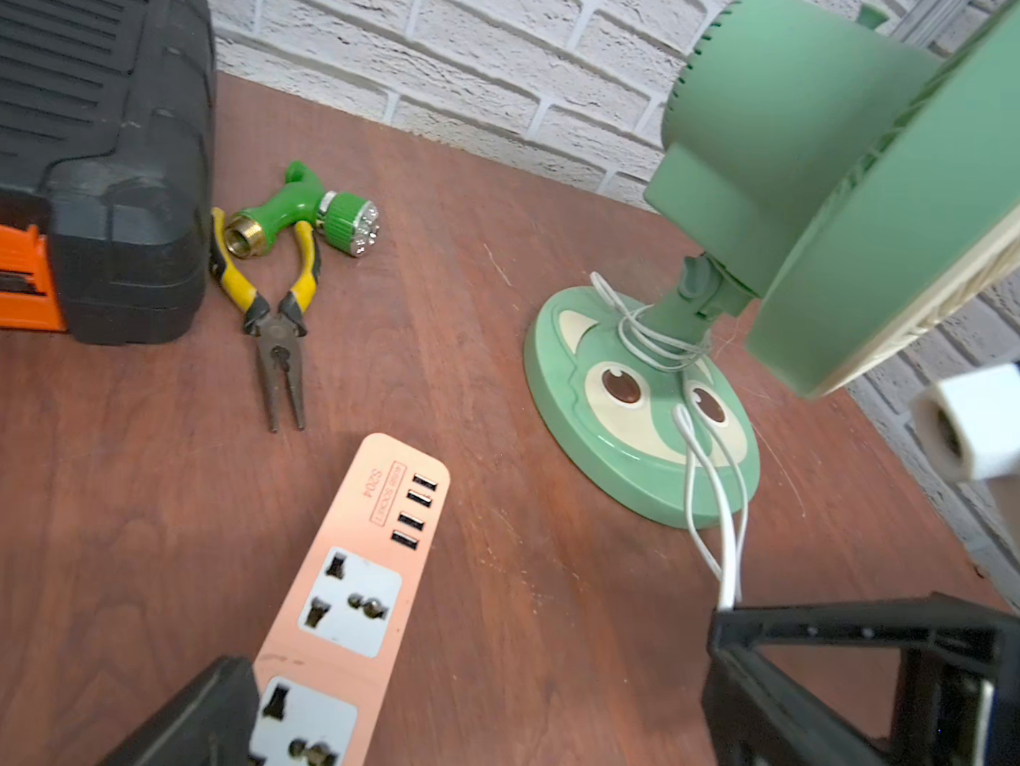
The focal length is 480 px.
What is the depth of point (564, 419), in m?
0.324
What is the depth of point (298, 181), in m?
0.349
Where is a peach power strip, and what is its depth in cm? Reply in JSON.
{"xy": [324, 663], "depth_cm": 17.5}
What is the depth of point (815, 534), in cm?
39.5
